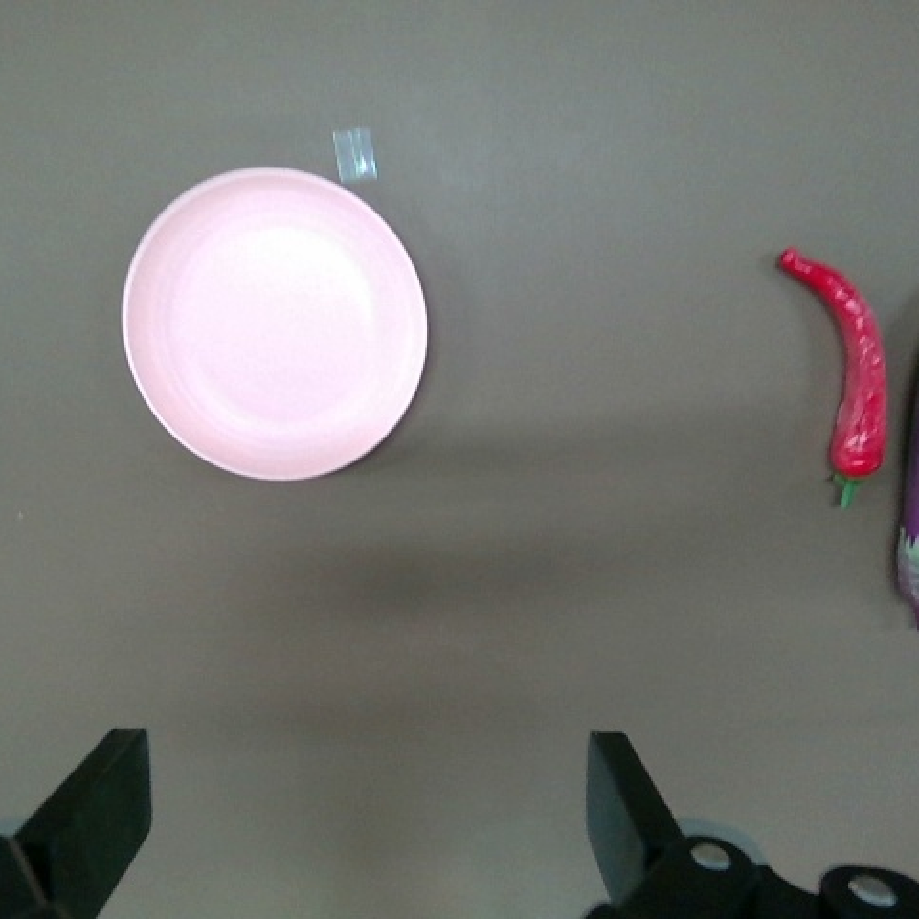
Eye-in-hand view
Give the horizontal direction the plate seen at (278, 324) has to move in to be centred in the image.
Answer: right
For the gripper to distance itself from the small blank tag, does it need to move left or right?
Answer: right
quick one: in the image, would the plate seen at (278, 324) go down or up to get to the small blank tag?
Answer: up
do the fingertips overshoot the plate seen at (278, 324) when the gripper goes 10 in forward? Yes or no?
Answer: no
